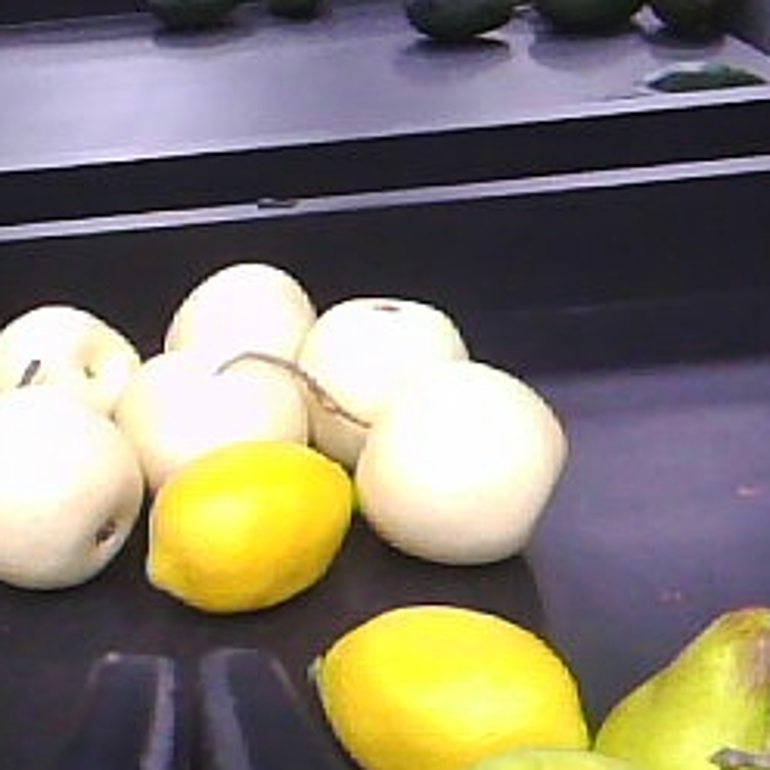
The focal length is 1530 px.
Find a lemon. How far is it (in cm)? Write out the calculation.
Location: (249, 526)
Opposite edges: (150, 526), (346, 526)
Size in the image = 346 - 150 = 196 px
Actual size: about 7.8 cm
Distance = focal length * actual size / size in the image = 1530 * 7.8 / 196 = 60.9 cm
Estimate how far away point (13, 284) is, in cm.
84.4
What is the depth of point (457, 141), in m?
0.916
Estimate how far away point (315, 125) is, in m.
1.184
